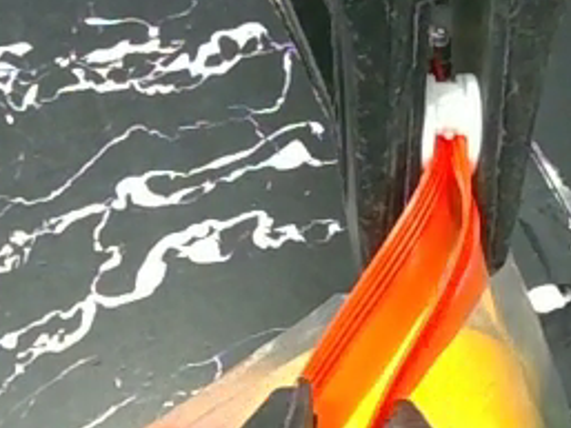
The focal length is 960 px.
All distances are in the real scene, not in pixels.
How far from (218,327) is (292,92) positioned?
130 mm

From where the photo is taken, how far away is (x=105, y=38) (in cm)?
52.1

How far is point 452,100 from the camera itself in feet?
0.471

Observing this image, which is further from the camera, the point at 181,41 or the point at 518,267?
the point at 181,41

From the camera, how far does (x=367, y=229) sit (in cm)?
14.9

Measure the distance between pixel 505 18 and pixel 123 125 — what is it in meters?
0.374

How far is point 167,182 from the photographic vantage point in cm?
46.9

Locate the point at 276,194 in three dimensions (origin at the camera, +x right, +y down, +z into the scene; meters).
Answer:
(-0.003, -0.009, 0.456)

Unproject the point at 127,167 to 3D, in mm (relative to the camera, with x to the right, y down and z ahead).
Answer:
(-75, -22, 478)

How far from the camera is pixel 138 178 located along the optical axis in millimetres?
473

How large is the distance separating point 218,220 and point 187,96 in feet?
0.248

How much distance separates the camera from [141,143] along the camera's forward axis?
1.587 feet

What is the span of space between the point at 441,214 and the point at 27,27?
0.433 metres

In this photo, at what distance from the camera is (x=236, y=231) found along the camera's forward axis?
449mm

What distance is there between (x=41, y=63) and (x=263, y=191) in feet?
0.485

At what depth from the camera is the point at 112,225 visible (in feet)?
1.515

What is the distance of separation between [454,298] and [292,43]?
1.210 feet

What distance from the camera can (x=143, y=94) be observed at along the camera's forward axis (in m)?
0.499

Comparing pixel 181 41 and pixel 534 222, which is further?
pixel 181 41

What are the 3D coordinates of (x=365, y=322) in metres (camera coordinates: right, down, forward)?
(0.012, 0.016, 0.143)
